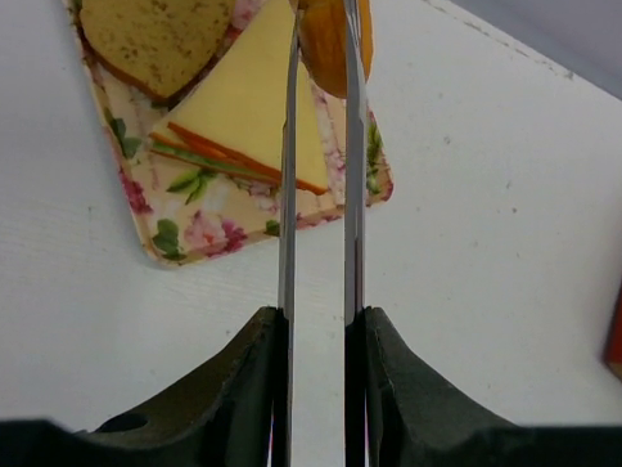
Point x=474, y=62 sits 52.1 cm from the camera.
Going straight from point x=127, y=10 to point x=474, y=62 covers 34.9 cm.
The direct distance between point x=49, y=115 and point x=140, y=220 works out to 8.9 cm.
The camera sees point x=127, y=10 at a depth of 34.2 cm.
